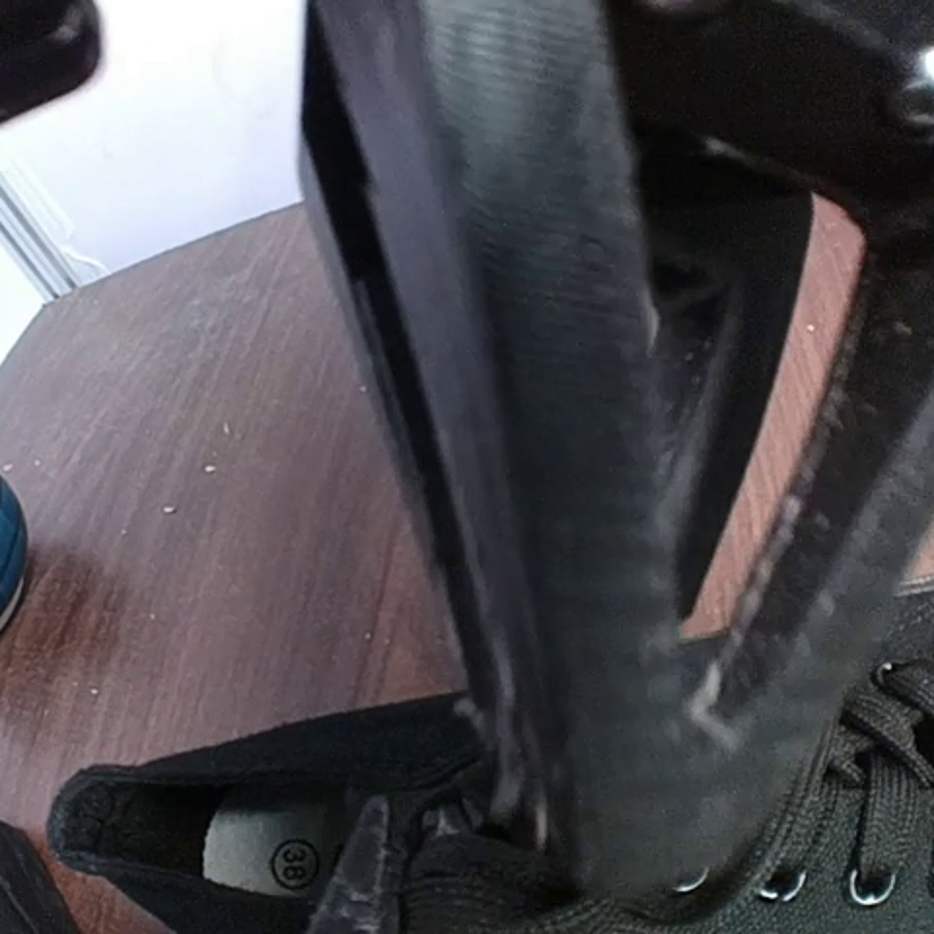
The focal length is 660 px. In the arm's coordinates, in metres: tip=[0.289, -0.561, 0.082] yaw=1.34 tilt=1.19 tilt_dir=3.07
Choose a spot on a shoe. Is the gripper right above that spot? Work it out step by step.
Shoe: at (888, 837)
Going straight down, the gripper lands at: (511, 876)
Offset right in the image ≈ 0.074 m
Offset up in the image ≈ -0.014 m (as if seen from straight overhead; perspective puts the point's pixel above the landing spot)
Image right, in the arm's axes = (cos(yaw), sin(yaw)) = (cos(1.34), sin(1.34)) = (0.229, 0.973)
Image up, in the arm's axes = (-sin(yaw), cos(yaw)) = (-0.973, 0.229)
Move = offset right × image right + offset up × image up = 0.074 × (0.229, 0.973) + (-0.014) × (-0.973, 0.229) = (0.031, 0.069) m
New position = tip + move = (0.289, -0.561) + (0.031, 0.069) = (0.320, -0.492) m
Distance to move = √(0.031² + 0.069²) = 0.076 m
Lined up (within 0.02 m)? 0.076 ≥ 0.02, so no
